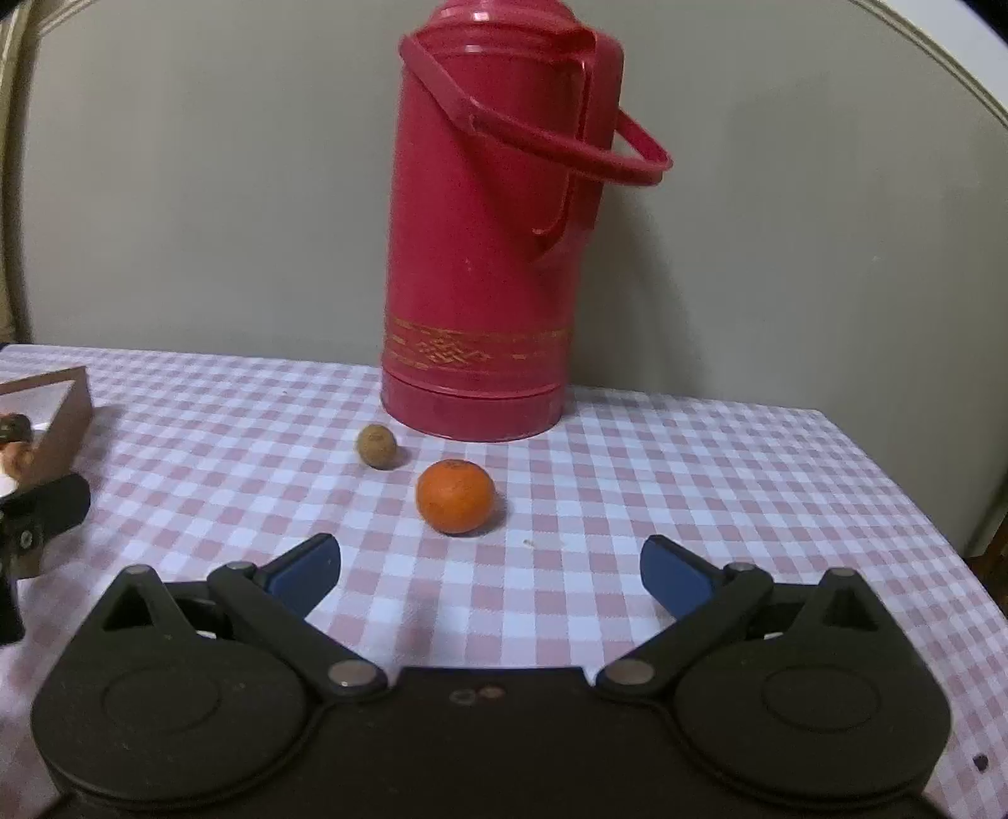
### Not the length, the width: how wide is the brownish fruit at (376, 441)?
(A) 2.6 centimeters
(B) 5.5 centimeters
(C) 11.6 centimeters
(A) 2.6 centimeters

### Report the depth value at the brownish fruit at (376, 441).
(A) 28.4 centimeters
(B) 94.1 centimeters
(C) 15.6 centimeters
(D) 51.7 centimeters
(A) 28.4 centimeters

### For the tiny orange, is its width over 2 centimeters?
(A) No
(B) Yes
(B) Yes

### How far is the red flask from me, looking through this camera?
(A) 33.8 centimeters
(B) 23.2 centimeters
(B) 23.2 centimeters

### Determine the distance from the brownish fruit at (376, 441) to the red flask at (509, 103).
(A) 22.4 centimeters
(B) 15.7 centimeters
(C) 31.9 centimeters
(A) 22.4 centimeters

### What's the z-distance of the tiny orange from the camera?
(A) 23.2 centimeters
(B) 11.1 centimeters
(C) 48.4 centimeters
(A) 23.2 centimeters

